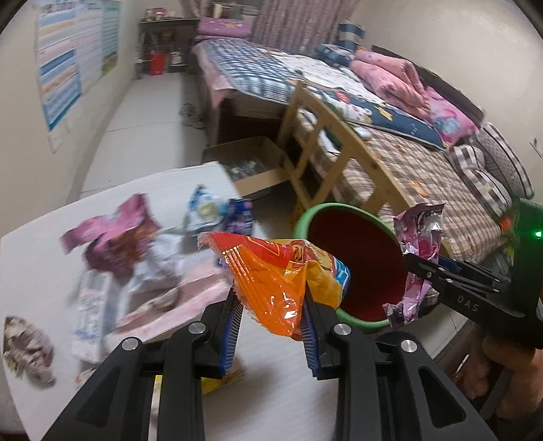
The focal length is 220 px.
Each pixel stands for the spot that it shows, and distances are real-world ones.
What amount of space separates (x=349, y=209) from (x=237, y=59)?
1.086 m

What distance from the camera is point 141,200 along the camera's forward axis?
252mm

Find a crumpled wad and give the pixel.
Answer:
[27,344]

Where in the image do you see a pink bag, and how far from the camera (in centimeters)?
[117,238], 21.6 centimeters

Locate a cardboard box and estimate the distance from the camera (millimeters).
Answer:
(256, 166), 957 millimeters

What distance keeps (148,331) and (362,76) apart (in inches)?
80.50

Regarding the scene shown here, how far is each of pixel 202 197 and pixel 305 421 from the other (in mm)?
359

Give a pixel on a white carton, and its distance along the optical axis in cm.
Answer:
(88,315), 17.0 cm

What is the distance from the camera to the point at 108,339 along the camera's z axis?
6.56 inches

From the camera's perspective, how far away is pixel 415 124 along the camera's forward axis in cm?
124.9

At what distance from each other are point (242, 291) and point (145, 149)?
1.304 meters

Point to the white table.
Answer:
(34,278)

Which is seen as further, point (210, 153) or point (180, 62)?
point (180, 62)

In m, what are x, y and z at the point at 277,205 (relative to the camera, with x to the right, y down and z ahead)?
(0.029, -0.070, 1.035)

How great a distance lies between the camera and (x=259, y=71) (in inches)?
33.93

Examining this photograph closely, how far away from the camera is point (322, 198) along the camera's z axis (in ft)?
2.326

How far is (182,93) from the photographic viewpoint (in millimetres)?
1653

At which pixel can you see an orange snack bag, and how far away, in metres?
(276, 275), 0.108 metres

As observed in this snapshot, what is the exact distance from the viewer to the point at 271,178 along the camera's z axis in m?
0.866

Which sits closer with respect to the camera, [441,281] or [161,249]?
[441,281]

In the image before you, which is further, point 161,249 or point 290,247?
point 161,249

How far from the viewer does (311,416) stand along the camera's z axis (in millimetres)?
200

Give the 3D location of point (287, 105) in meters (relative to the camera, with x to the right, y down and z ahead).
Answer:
(0.066, -0.473, 0.832)
